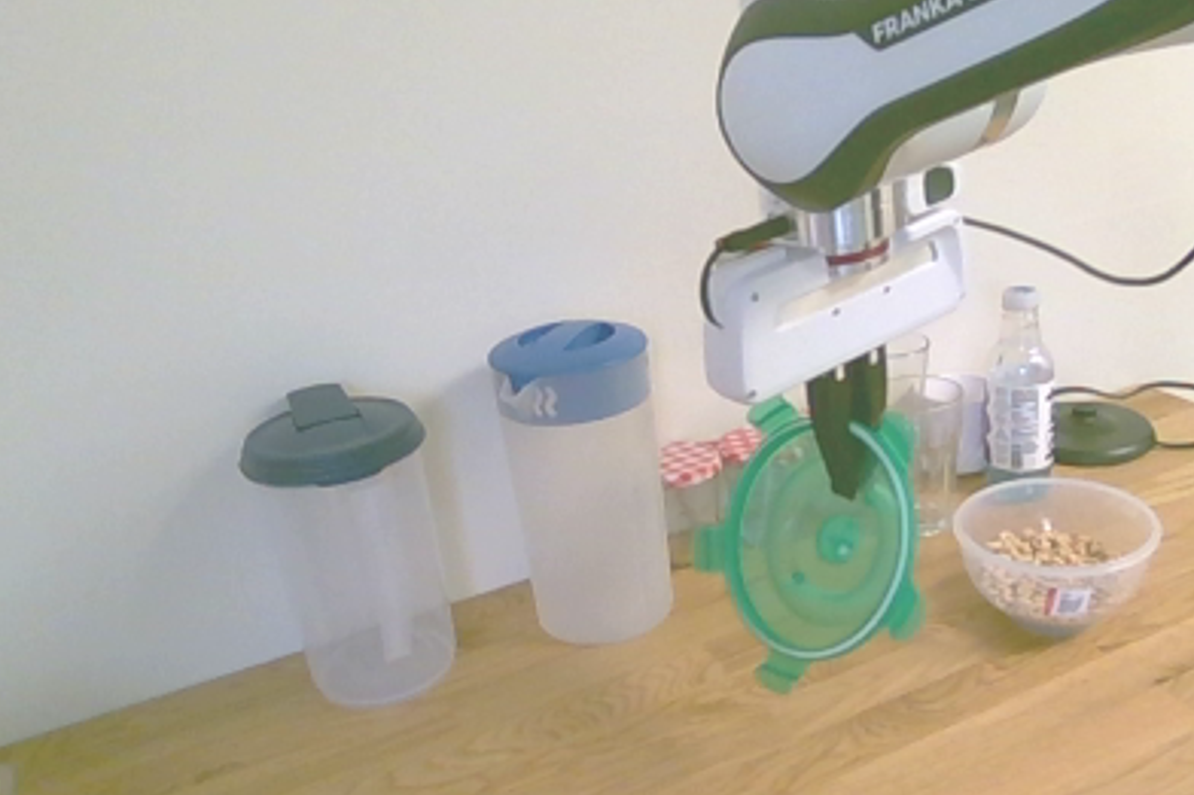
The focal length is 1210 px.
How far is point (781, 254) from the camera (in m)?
0.69
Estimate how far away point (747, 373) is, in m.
0.69
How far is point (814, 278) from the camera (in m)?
0.71
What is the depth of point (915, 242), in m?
0.76
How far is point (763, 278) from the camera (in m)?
0.68
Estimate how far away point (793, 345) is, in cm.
70.9
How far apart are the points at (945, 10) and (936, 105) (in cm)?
3.8
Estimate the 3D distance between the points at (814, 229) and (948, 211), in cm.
11.2
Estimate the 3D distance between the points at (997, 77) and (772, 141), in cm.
11.4
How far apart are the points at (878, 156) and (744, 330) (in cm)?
16.7
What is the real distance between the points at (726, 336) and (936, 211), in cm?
16.4
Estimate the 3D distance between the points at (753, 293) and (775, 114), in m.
0.15
